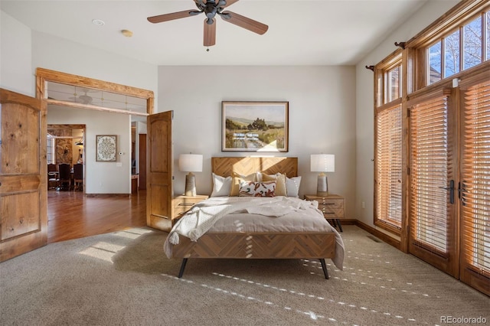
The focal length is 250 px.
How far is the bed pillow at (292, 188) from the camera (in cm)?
445.3
